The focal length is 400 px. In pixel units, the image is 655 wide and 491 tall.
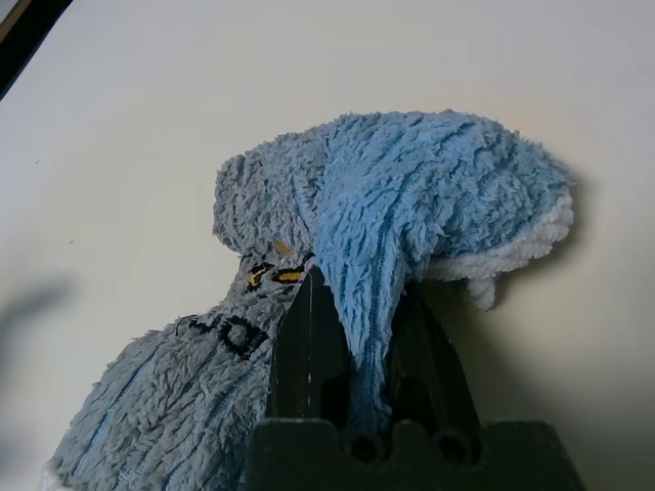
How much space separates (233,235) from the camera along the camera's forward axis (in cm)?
13.7

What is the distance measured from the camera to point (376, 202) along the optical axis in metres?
0.10

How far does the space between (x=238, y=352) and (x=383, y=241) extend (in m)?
0.05

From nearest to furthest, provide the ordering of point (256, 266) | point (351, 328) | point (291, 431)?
point (291, 431), point (351, 328), point (256, 266)

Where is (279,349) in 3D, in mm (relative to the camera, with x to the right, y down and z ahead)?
(-9, 22, 86)

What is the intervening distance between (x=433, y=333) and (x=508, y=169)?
0.05m

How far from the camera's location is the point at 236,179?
0.463 ft

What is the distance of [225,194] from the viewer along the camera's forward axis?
0.465 feet

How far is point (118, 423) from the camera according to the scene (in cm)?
10.0

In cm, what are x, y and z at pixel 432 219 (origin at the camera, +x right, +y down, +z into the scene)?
(2.8, -0.7, 10.2)

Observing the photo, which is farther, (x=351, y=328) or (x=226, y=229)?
(x=226, y=229)

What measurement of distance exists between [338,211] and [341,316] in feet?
0.09

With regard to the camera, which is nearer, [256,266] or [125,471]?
[125,471]

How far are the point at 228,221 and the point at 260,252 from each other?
1.7 cm

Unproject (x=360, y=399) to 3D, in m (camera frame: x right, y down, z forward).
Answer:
(0.008, 0.032, 0.083)

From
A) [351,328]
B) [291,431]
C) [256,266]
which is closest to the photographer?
[291,431]

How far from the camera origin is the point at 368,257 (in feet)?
0.30

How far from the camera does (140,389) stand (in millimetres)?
104

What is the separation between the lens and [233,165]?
143 mm

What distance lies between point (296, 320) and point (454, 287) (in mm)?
61

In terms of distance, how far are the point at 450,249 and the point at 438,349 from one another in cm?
3.5

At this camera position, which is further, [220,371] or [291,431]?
[220,371]

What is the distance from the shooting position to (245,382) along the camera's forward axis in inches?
4.02
